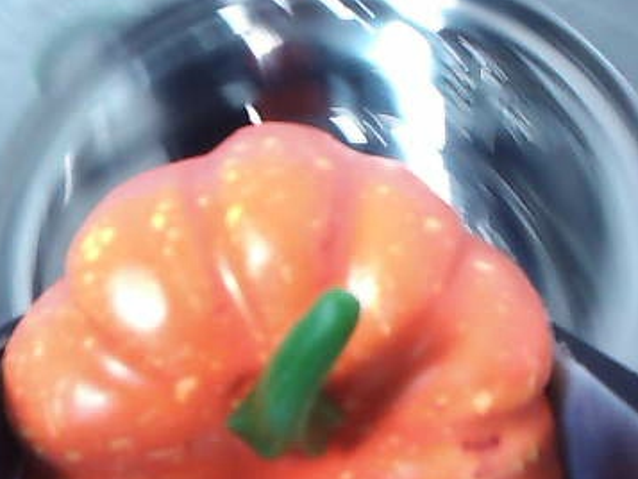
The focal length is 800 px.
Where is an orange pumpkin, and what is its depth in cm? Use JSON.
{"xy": [288, 417], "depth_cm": 8.3}
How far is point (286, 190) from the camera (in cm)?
9.5
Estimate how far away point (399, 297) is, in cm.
9.2
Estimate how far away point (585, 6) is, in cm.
48.7
